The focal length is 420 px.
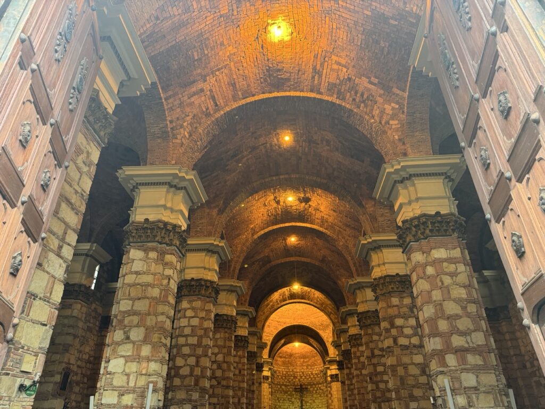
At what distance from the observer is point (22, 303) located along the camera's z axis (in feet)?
10.7

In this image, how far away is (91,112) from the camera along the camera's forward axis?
5969 mm

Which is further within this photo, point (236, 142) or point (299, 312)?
point (299, 312)

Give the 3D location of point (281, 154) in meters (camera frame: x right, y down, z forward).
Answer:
(0.31, -1.79, 14.84)

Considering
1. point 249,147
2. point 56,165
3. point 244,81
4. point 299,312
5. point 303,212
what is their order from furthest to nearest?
point 299,312, point 303,212, point 249,147, point 244,81, point 56,165

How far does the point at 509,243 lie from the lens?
11.1 feet

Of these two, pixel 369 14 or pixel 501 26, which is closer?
pixel 501 26

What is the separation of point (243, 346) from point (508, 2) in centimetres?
1963

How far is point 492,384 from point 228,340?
36.6 ft

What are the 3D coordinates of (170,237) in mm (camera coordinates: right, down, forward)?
(-2258, 733, 9211)

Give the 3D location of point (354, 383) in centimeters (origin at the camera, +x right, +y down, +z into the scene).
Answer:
(386, 837, 1959)

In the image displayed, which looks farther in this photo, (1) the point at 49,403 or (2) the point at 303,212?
(2) the point at 303,212

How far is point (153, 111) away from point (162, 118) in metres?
0.30

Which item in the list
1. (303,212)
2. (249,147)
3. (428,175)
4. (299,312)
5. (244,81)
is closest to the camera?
(428,175)

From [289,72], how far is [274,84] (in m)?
0.58

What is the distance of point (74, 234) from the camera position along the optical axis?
5426 mm

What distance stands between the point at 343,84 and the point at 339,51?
2.97ft

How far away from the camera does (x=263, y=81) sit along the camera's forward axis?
37.9 ft

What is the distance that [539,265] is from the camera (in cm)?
286

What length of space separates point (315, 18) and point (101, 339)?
566 inches

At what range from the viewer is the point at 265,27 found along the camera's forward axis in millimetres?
10430

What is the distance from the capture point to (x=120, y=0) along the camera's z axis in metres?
6.13

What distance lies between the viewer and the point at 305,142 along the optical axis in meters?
14.1
